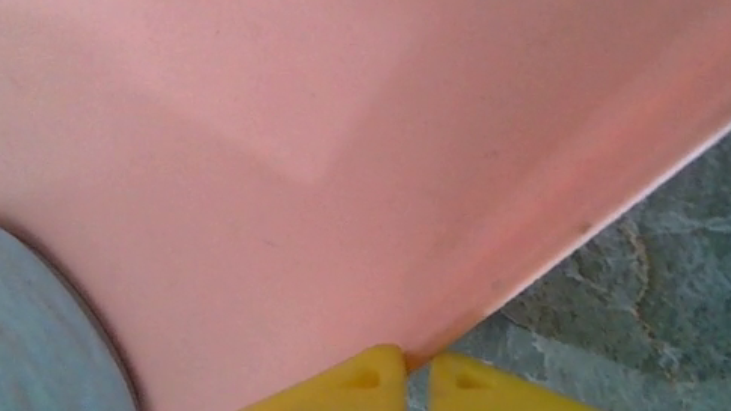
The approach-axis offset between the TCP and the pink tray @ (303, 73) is 0.025 metres.
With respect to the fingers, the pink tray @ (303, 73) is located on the left.
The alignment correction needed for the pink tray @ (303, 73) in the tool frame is 0.020 metres to the left and 0.043 metres up.
